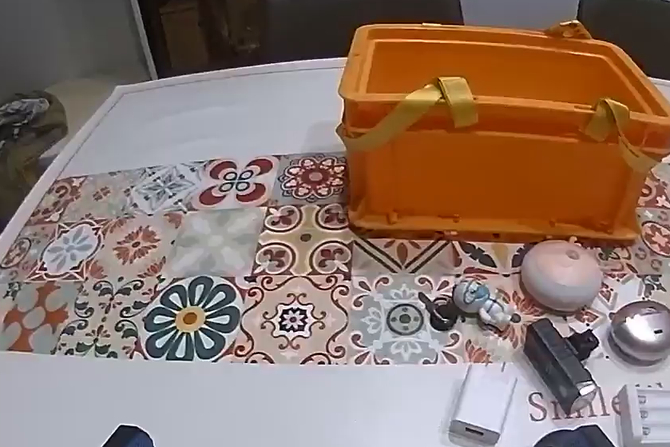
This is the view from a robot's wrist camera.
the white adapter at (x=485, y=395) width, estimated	3.5 centimeters
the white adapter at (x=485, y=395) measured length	5.6 centimeters
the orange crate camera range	39.0 centimeters
